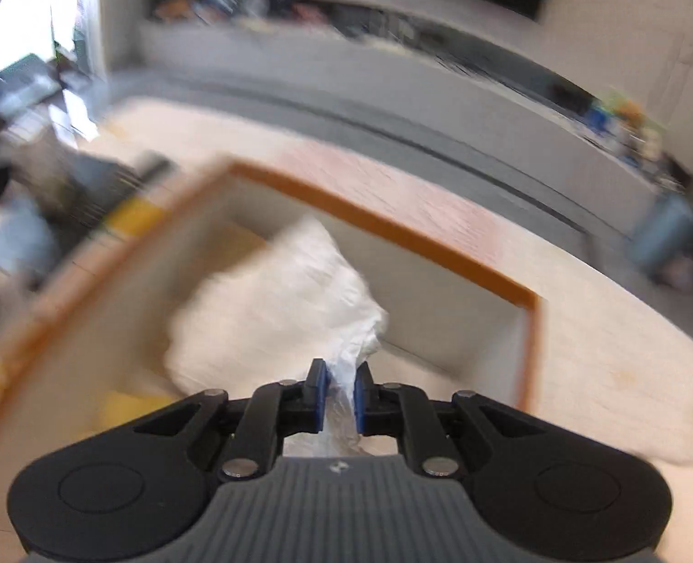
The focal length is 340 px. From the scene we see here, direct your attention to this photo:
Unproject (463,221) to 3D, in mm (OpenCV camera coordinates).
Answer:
(142, -73, 395)

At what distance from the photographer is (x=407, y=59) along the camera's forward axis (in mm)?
1249

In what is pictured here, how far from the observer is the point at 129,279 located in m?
0.166

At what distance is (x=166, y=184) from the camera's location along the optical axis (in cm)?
35.1

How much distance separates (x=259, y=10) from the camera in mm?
1445

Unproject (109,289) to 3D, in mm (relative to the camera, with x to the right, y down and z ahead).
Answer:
(-128, 3, 153)

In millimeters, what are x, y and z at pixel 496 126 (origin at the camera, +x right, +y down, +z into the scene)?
(665, -688, 1294)

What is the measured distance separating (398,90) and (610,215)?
1188 mm

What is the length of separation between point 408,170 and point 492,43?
863mm

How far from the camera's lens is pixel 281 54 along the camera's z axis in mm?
1430

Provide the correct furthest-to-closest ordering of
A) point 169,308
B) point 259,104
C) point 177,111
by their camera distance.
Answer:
point 259,104
point 177,111
point 169,308

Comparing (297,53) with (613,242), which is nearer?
(613,242)

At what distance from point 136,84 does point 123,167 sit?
5.991 feet

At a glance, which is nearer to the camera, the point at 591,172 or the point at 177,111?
the point at 177,111

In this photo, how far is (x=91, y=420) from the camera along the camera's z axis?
0.535ft

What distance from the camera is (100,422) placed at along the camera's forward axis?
0.171 m

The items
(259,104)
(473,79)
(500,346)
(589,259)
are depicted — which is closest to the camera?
(500,346)

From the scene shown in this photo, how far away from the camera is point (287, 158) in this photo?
411mm

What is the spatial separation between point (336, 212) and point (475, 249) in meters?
0.228

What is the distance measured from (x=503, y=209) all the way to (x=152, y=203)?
3.839ft

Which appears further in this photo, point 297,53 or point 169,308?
point 297,53

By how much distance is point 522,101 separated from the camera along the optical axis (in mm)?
1214

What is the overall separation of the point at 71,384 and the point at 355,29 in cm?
183.6
